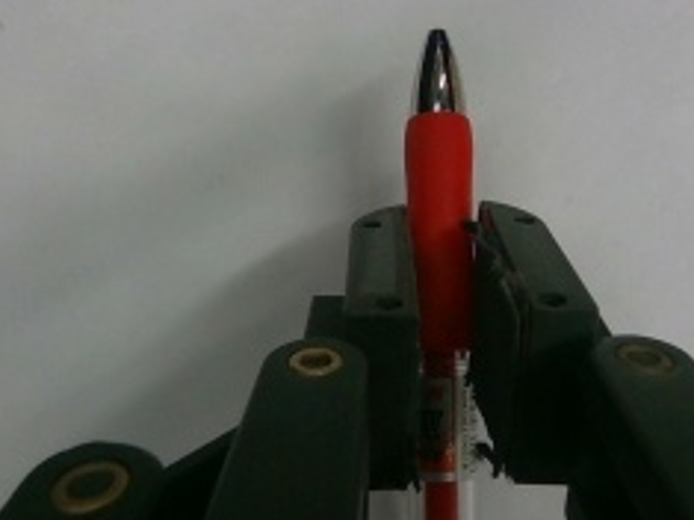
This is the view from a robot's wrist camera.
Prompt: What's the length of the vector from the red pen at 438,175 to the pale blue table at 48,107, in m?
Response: 0.092

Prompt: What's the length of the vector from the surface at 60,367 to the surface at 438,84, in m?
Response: 0.089

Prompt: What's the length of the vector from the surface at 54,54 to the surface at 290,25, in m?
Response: 0.052

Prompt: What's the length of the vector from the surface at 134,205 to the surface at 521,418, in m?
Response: 0.091

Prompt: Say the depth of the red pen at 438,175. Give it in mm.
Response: 94

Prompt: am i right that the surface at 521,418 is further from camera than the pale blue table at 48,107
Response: No

